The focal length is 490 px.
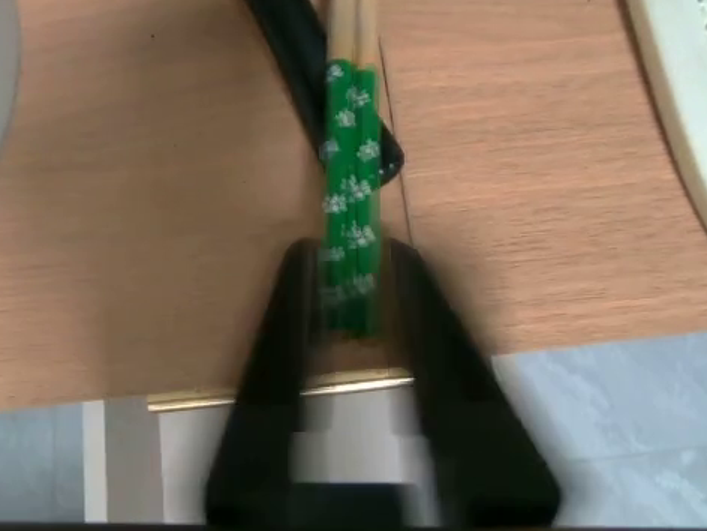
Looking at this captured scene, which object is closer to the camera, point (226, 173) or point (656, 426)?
point (226, 173)

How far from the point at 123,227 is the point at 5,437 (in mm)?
930

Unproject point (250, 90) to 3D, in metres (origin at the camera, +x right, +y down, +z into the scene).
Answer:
(-0.034, -0.058, 0.160)

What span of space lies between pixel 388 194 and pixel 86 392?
109 mm

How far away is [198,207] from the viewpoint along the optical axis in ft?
0.495

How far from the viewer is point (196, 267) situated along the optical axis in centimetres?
14.7

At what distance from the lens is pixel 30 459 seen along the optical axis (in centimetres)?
82.5

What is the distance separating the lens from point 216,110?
157mm

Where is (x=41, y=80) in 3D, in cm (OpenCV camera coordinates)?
(-10.3, -6.1, 15.4)

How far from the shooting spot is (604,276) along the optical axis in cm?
15.7

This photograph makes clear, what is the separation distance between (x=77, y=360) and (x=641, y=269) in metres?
0.174

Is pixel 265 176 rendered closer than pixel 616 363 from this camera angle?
Yes

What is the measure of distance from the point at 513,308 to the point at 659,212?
0.057 m

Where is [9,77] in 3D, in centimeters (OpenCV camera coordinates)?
(-11.0, -6.0, 14.8)

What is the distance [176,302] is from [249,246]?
2.8 centimetres

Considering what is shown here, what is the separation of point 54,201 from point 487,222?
0.136 metres

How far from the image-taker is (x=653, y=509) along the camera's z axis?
84.0 centimetres

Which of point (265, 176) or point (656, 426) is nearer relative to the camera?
point (265, 176)

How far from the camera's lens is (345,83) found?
0.452ft

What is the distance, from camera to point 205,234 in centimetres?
14.9

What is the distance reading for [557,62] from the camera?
0.171 metres
